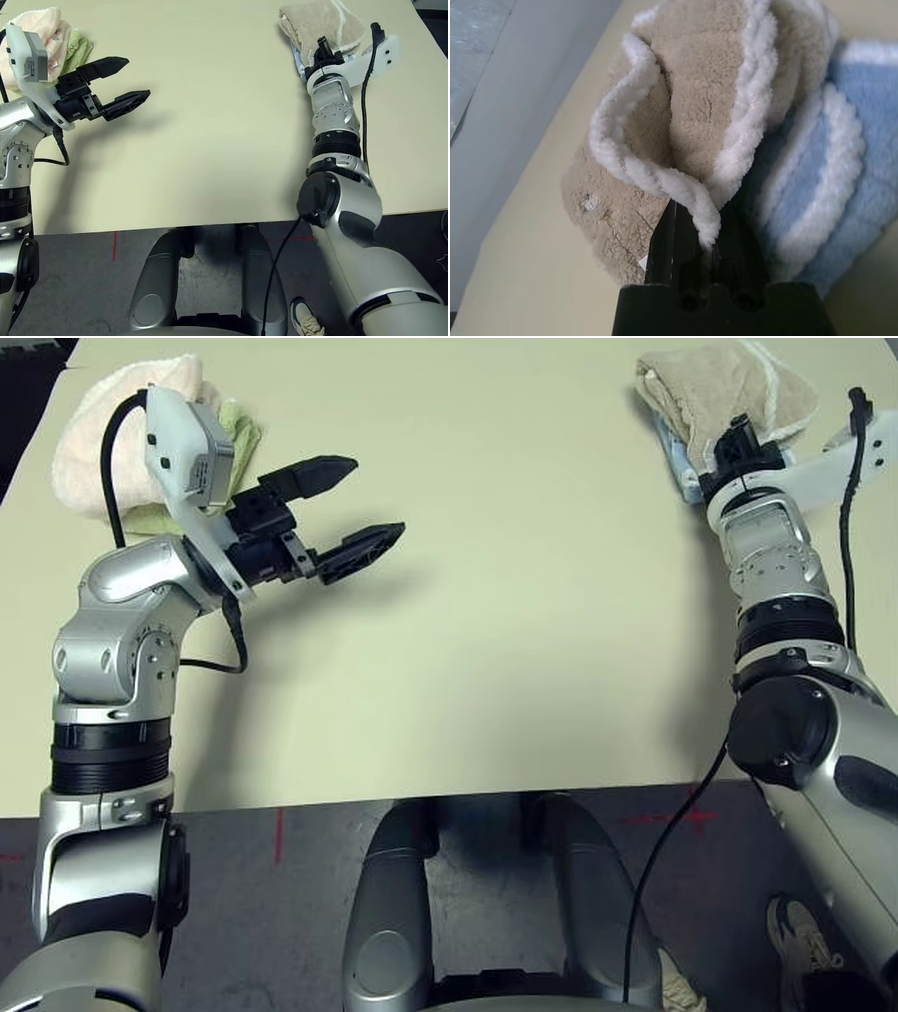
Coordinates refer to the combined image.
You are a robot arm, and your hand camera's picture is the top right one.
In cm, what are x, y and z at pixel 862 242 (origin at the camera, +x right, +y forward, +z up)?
(7.5, 10.7, -2.9)

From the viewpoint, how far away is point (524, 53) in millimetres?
661

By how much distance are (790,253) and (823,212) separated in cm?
2.0

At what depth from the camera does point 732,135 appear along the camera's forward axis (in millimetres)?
97

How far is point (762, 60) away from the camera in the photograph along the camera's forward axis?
97 millimetres

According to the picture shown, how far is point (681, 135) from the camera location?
0.111 meters

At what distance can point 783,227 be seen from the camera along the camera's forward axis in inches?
4.42

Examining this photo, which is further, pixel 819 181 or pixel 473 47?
pixel 473 47

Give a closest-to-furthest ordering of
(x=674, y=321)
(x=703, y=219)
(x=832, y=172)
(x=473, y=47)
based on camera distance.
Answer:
(x=674, y=321) → (x=703, y=219) → (x=832, y=172) → (x=473, y=47)

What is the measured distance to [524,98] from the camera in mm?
717

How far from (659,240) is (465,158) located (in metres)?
0.876

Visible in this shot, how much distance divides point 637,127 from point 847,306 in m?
0.109

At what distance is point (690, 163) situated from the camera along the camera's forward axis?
0.108 m

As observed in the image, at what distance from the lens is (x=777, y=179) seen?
0.115m

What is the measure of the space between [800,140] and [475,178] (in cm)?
92.6

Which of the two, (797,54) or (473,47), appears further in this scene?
(473,47)

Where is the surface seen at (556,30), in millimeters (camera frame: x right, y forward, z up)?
(-272, 656, 331)
